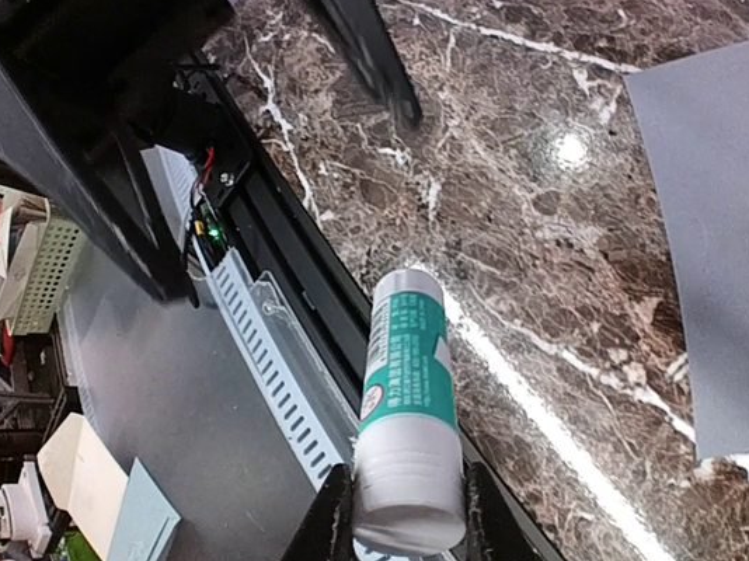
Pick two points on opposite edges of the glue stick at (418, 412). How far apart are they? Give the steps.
Physical size ≈ 2.1 cm
Edges: (361, 412), (455, 412)
Size in pixels = 455 - 361 = 94 px
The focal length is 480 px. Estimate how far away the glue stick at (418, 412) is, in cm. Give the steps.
Distance = focal length * physical size / size in pixels = 480 * 2.1 / 94 = 10.7 cm
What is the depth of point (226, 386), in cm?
39.1
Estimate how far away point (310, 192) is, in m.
0.38
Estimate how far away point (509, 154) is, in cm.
29.3
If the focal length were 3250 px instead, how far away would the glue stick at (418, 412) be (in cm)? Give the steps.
Distance = focal length * physical size / size in pixels = 3250 * 2.1 / 94 = 72.6 cm
